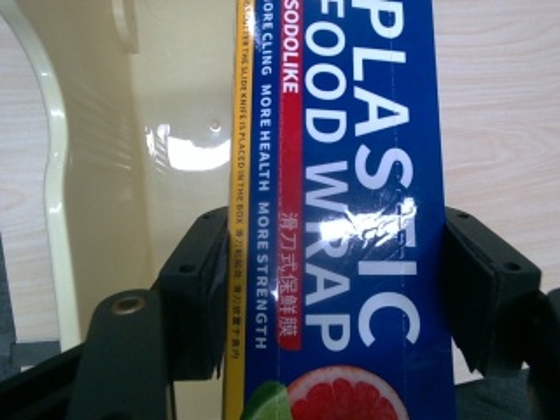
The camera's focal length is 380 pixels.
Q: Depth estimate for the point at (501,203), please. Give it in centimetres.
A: 39.7 centimetres
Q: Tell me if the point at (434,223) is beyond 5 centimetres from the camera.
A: Yep
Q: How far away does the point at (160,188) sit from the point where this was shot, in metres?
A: 0.348 metres
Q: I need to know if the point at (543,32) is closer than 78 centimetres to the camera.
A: Yep
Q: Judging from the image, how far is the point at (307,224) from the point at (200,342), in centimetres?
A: 3.5 centimetres
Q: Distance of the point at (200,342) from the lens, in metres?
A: 0.074 metres
